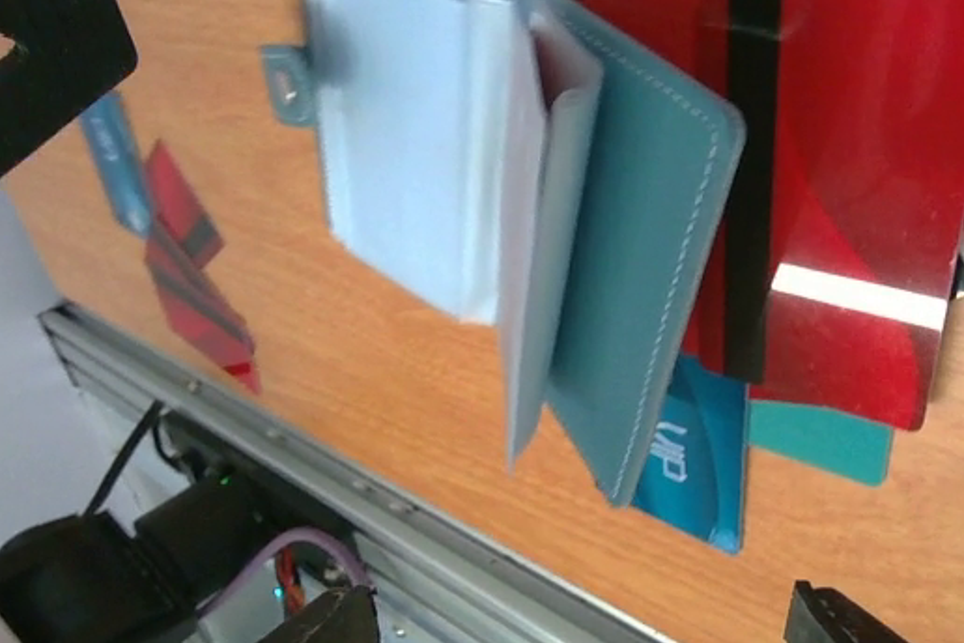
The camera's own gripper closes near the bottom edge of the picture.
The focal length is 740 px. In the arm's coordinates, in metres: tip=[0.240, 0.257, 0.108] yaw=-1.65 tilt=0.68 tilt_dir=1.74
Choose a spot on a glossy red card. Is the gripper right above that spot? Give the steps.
Glossy red card: pixel (884, 75)
Spot straight below the gripper: (853, 332)
Error right in the image ~ -0.004 m
Error up in the image ~ 0.051 m
Image right, in the arm's axes = (cos(yaw), sin(yaw)) = (cos(-1.65), sin(-1.65)) = (-0.079, -0.997)
Image up, in the arm's axes = (-sin(yaw), cos(yaw)) = (0.997, -0.079)
Move = error right * image right + error up * image up = -0.004 * (-0.079, -0.997) + 0.051 * (0.997, -0.079) = (0.051, 0.000) m
Target = tip + move = (0.240, 0.257) + (0.051, 0.000) = (0.291, 0.257) m
Length of the move = sqrt(0.051**2 + 0.000**2) = 0.051 m
Lined up (within 0.02 m)? 0.051 >= 0.02, so no
